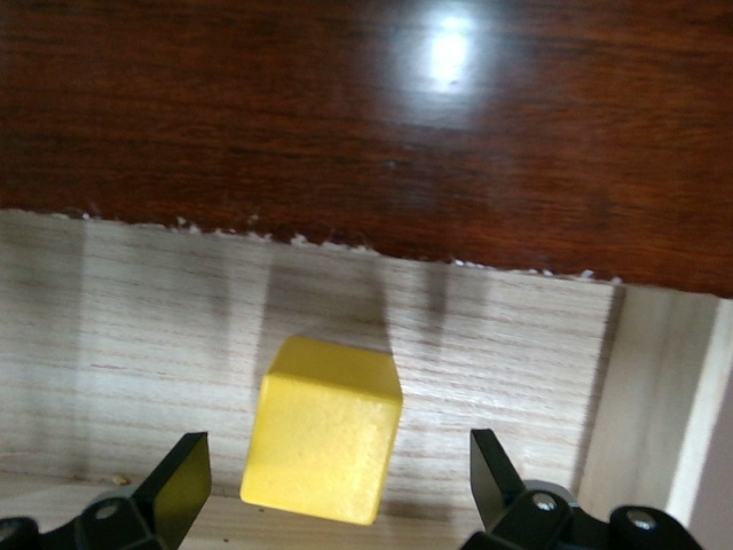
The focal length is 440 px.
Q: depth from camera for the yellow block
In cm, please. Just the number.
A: 15
